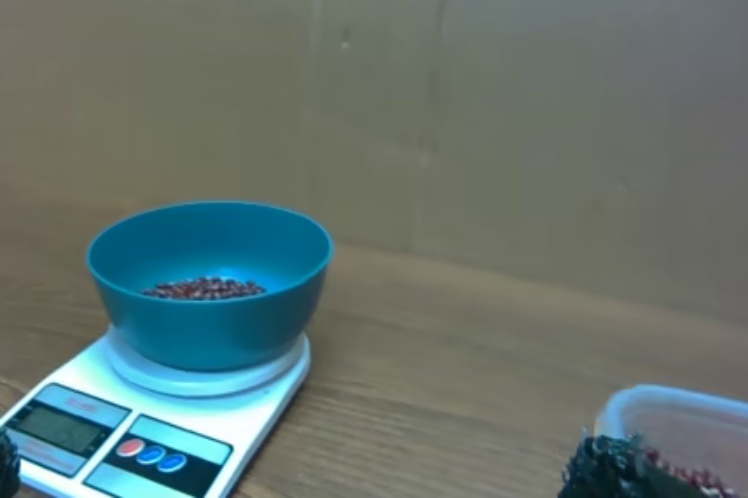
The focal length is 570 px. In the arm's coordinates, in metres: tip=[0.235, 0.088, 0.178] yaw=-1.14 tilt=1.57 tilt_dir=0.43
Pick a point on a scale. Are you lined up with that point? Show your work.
Scale: at (152, 453)
Going straight down, the gripper lands: below the image
Offset right in the image ~ -0.076 m
Offset up in the image ~ 0.179 m
Image right, in the arm's axes = (cos(yaw), sin(yaw)) = (cos(-1.14), sin(-1.14)) = (0.418, -0.909)
Image up, in the arm's axes = (-sin(yaw), cos(yaw)) = (0.909, 0.418)
Move = offset right * image right + offset up * image up = -0.076 * (0.418, -0.909) + 0.179 * (0.909, 0.418) = (0.131, 0.144) m
New position = tip + move = (0.235, 0.088) + (0.131, 0.144) = (0.366, 0.232) m
Length of the move = sqrt(0.131**2 + 0.144**2) = 0.195 m
Lined up (within 0.02 m)? 0.195 >= 0.02, so no
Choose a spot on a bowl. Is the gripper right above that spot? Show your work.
Bowl: at (208, 278)
Going straight down, the gripper lands: below the image
Offset right in the image ~ -0.067 m
Offset up in the image ~ 0.345 m
Image right, in the arm's axes = (cos(yaw), sin(yaw)) = (cos(-1.14), sin(-1.14)) = (0.418, -0.909)
Image up, in the arm's axes = (-sin(yaw), cos(yaw)) = (0.909, 0.418)
Move = offset right * image right + offset up * image up = -0.067 * (0.418, -0.909) + 0.345 * (0.909, 0.418) = (0.286, 0.205) m
New position = tip + move = (0.235, 0.088) + (0.286, 0.205) = (0.521, 0.293) m
Length of the move = sqrt(0.286**2 + 0.205**2) = 0.352 m
Lined up (within 0.02 m)? 0.352 >= 0.02, so no
